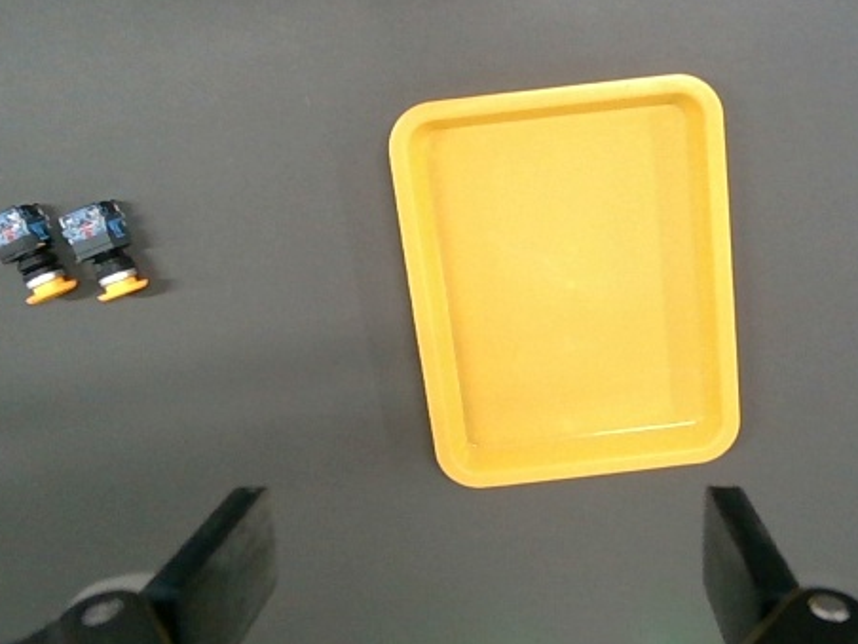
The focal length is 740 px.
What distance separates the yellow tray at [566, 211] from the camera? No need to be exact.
62 cm or so.
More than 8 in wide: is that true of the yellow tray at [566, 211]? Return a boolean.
true
